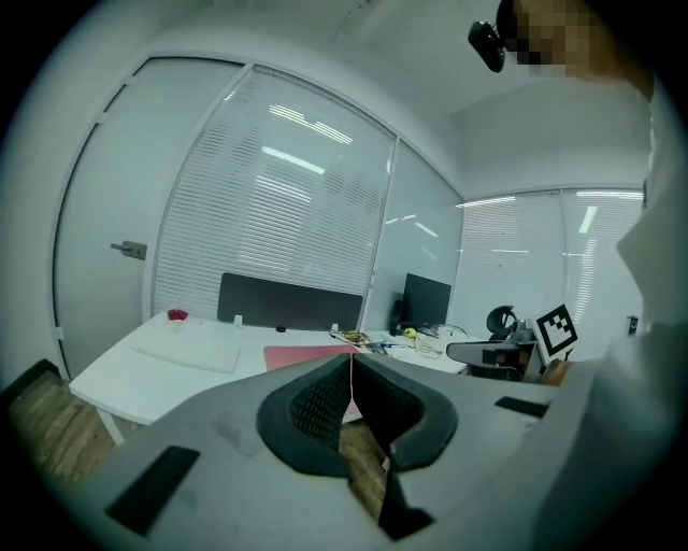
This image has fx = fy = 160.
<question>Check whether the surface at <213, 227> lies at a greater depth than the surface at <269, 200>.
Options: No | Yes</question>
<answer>No</answer>
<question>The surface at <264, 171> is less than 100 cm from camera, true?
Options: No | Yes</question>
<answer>Yes</answer>
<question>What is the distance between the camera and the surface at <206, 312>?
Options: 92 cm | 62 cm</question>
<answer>62 cm</answer>
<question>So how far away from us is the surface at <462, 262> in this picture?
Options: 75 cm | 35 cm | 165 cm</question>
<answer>165 cm</answer>
